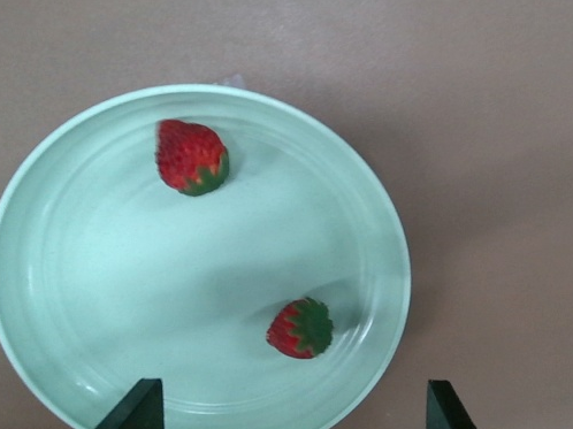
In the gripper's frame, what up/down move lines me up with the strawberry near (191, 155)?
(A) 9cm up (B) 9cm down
(A)
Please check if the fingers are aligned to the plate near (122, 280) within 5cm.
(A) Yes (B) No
(B)
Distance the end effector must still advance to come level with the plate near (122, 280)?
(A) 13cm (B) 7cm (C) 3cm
(B)
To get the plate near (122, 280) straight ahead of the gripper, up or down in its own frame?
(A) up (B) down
(A)
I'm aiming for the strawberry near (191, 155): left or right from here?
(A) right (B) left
(B)
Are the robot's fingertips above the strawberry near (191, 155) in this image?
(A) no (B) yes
(A)
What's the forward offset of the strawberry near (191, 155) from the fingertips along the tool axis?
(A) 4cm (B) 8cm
(A)
